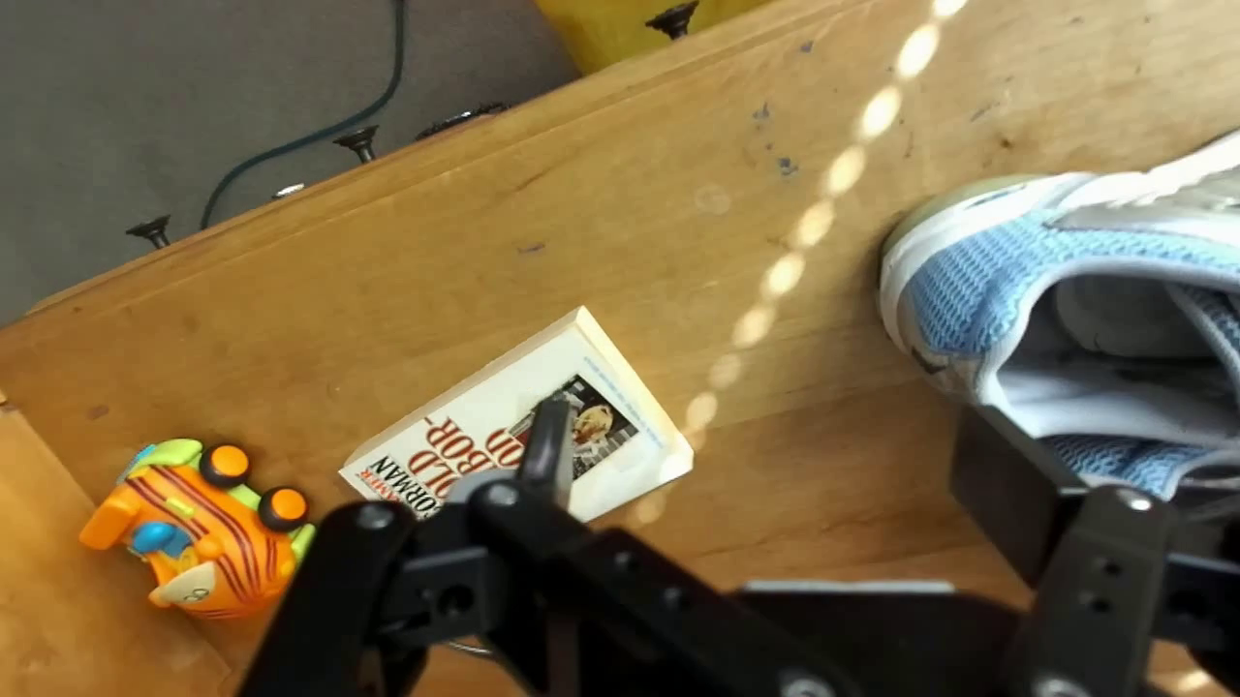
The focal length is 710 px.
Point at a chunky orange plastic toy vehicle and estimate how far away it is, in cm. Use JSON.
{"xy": [221, 538], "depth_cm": 41.5}
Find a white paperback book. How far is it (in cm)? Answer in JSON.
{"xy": [462, 437], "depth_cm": 39.2}
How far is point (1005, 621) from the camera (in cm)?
9.0
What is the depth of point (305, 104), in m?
1.122
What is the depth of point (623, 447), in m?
0.384
